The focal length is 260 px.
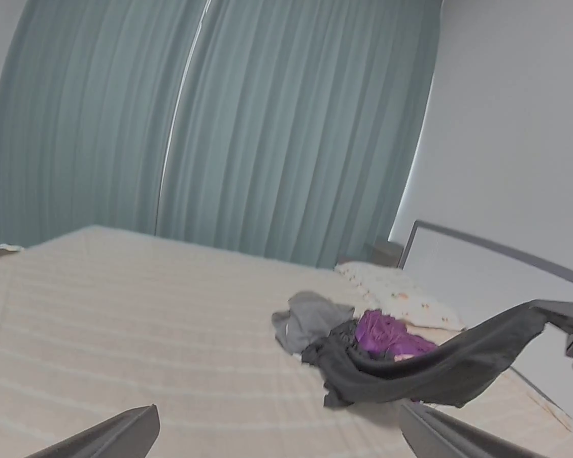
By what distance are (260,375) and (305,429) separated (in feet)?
0.538

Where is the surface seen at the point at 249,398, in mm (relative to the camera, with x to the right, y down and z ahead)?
(-70, 323, 432)

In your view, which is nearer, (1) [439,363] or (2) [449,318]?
(1) [439,363]

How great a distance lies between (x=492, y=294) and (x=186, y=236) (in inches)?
71.89

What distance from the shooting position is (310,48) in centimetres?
169.2

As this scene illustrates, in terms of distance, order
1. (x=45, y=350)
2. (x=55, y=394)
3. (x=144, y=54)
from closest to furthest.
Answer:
(x=55, y=394) → (x=45, y=350) → (x=144, y=54)

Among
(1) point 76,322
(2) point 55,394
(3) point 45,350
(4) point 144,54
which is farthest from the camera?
(4) point 144,54

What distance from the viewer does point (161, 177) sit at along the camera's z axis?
1690mm

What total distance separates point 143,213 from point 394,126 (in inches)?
74.87

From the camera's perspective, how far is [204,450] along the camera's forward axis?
295 millimetres

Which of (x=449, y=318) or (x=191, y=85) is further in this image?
(x=191, y=85)

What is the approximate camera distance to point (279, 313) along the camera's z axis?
0.777 m

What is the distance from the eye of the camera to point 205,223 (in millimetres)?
1795

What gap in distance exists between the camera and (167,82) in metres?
1.594

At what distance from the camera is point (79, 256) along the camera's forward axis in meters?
0.892

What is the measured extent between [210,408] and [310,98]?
6.075 ft

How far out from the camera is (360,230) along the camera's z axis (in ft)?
6.523

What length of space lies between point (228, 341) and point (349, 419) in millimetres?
347

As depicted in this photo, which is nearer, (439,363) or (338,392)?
(439,363)

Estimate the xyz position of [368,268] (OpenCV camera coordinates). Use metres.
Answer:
(0.480, 0.218, 1.486)

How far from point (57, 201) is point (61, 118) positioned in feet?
1.983

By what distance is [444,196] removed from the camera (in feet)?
4.873

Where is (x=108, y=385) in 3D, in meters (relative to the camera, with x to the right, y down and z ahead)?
(-0.326, 0.269, 0.359)
